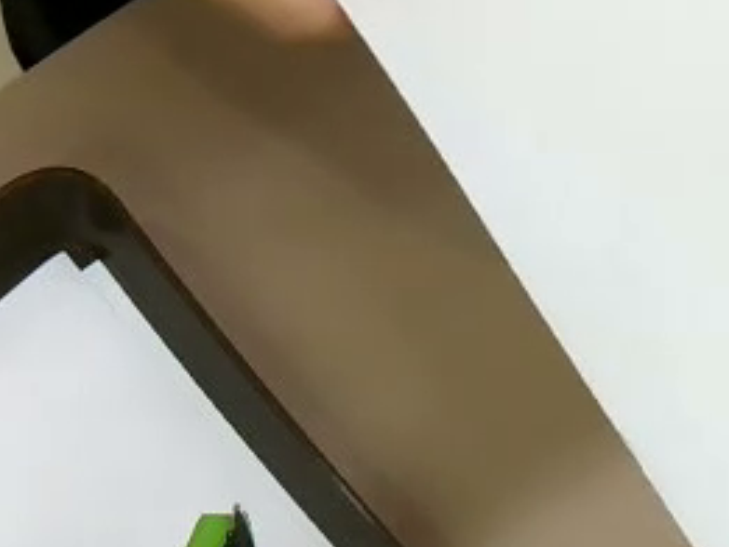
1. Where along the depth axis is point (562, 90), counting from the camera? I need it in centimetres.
I'd say 27.6 centimetres.
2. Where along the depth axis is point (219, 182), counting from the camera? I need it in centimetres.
I'd say 41.9 centimetres.
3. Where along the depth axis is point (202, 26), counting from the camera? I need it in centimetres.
I'd say 43.4 centimetres.
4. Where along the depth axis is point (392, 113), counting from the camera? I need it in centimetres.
I'd say 43.7 centimetres.
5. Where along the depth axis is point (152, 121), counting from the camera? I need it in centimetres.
I'd say 42.1 centimetres.
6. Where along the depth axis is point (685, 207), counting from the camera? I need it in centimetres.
I'd say 27.8 centimetres.
